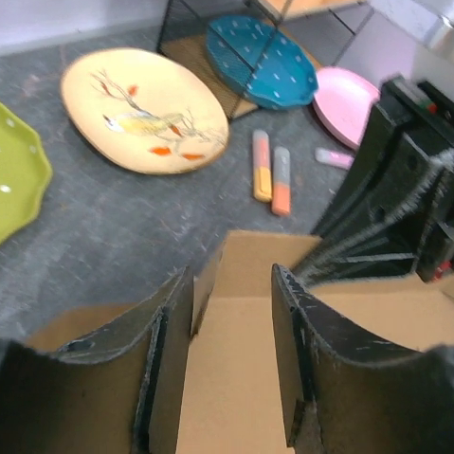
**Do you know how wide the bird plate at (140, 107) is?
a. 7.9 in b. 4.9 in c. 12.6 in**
a

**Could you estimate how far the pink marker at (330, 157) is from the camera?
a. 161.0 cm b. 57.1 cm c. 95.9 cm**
b

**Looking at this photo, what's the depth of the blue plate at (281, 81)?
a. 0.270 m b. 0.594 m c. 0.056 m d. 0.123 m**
b

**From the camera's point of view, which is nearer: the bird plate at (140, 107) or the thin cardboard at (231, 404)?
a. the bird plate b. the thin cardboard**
b

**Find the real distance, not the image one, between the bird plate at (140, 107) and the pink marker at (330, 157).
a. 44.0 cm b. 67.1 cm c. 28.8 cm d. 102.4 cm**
c

